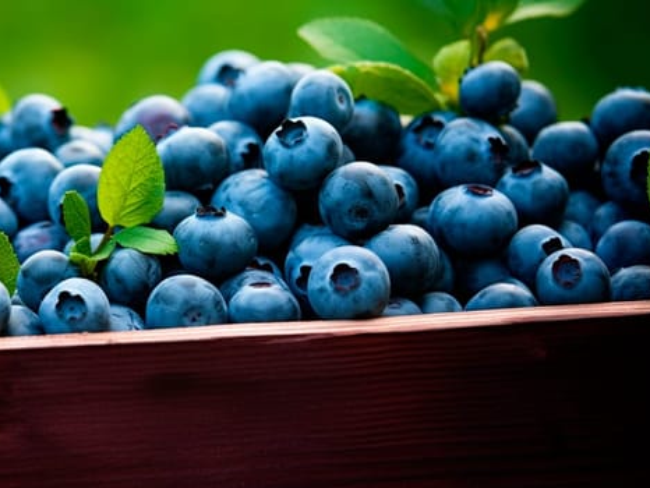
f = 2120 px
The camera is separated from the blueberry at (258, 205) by thirty-seven centimetres.
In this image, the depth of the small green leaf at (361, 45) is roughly forty-two centimetres.
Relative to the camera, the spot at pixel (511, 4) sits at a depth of forty-two centimetres.
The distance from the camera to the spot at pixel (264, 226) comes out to thirty-seven centimetres.
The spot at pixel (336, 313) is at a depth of thirty-five centimetres.
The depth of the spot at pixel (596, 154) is forty-one centimetres.
